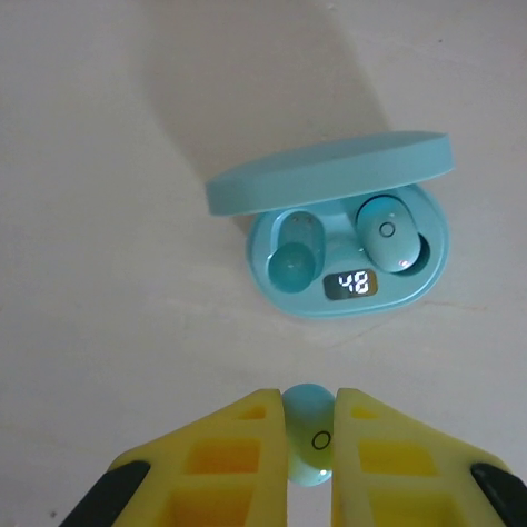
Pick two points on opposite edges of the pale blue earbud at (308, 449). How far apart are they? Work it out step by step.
Real size ≈ 2.1 cm
Endpoints: (308, 384), (308, 486)
Size in the image = 486 - 384 = 102 px
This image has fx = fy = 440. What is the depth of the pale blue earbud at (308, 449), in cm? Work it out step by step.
Distance = focal length * real size / size in the image = 440 * 2.1 / 102 = 9.1 cm
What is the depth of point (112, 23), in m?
0.14
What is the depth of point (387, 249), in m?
0.12
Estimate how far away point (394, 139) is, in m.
0.10
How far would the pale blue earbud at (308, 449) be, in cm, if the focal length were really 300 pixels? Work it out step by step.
Distance = focal length * real size / size in the image = 300 * 2.1 / 102 = 6.2 cm
